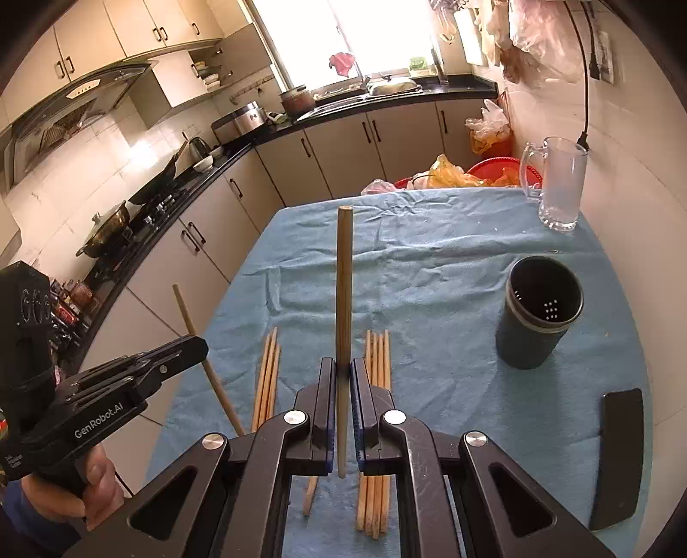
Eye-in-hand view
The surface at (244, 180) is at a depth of 135.3 centimetres.
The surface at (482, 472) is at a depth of 5.2 centimetres.
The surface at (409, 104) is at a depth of 103.3 centimetres.
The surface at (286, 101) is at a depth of 141.4 centimetres.
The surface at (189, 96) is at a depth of 110.7 centimetres.
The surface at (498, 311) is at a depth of 29.2 centimetres.
